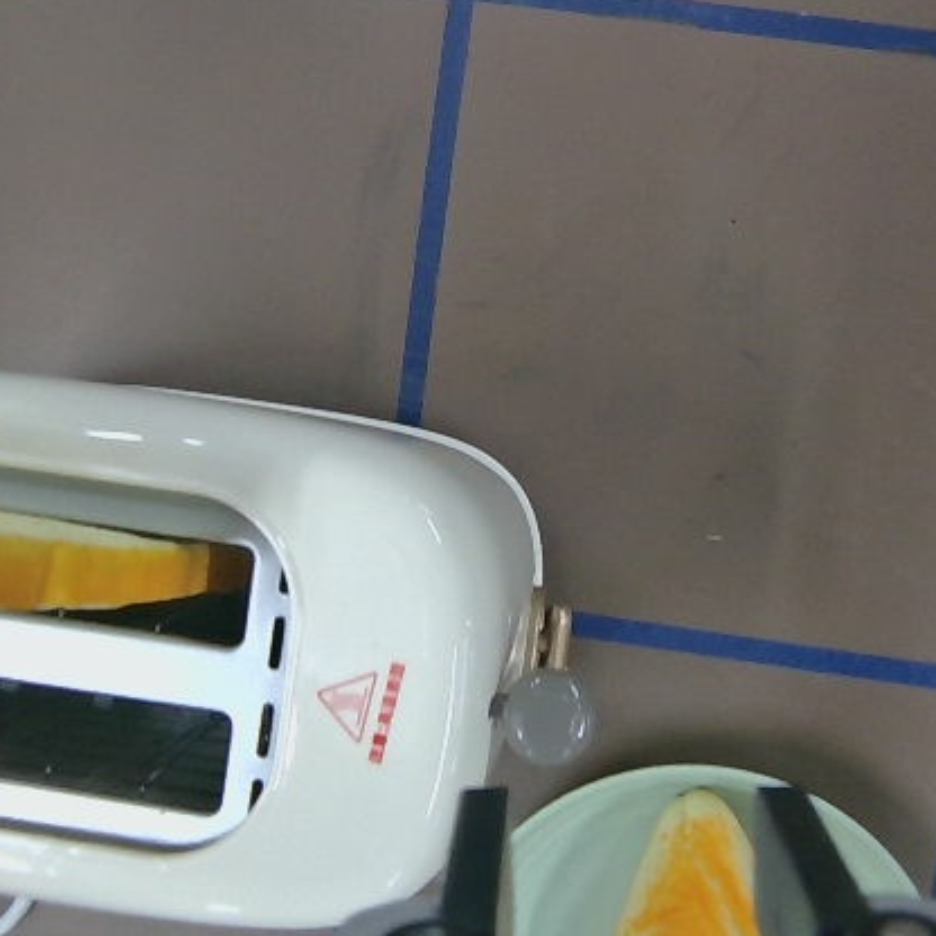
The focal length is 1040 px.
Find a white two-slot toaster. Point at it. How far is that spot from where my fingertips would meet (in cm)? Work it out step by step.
Where the fingertips would meet: at (633, 856), depth ≈ 16.0 cm
White two-slot toaster: at (250, 759), depth ≈ 26.0 cm
Forward = object depth - fingertip depth = 26.0 - 16.0 = 10.0 cm
Right of the fingertips ≈ -8.9 cm
Down from the fingertips ≈ 1.4 cm
Distance = √(forward² + right² + down²) = √(10.0² + (-8.9)² + 1.4²) = 13.5 cm
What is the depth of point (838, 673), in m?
0.414
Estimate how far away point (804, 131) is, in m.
0.398
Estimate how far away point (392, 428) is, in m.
0.401
